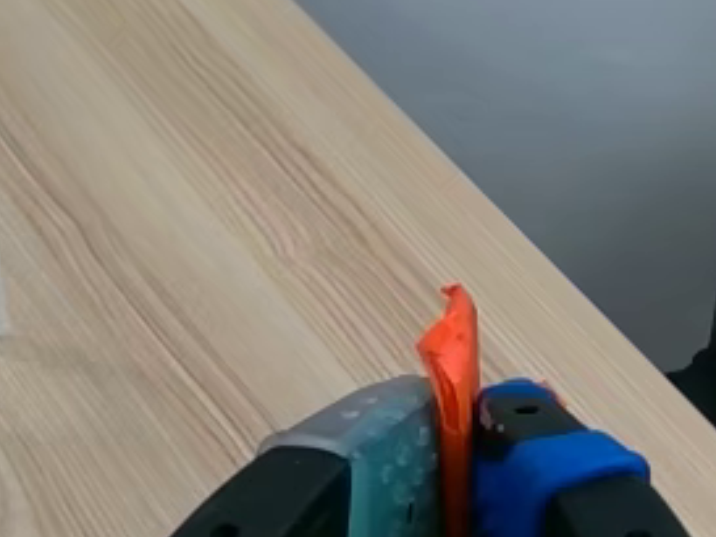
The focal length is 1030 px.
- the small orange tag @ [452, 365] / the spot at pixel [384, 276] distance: 44.9 centimeters
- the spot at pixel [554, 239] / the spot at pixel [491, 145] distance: 13.5 centimeters
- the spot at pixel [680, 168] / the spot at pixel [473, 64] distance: 23.0 centimeters
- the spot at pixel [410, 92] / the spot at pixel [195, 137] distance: 41.6 centimeters
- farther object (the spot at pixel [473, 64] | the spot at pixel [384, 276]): the spot at pixel [473, 64]
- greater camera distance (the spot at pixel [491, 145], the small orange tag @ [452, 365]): the spot at pixel [491, 145]
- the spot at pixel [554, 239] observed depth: 109.6 centimeters
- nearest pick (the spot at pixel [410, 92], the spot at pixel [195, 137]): the spot at pixel [195, 137]
